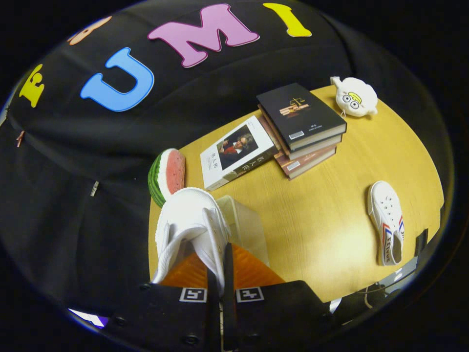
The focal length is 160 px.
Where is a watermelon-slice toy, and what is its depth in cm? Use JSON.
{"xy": [167, 176], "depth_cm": 51.4}
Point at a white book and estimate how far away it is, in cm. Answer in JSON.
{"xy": [237, 153], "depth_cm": 46.8}
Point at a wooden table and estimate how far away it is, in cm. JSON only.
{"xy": [320, 214], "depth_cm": 33.0}
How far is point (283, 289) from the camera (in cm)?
6.2
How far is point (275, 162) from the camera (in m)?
0.453
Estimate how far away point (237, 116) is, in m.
0.684
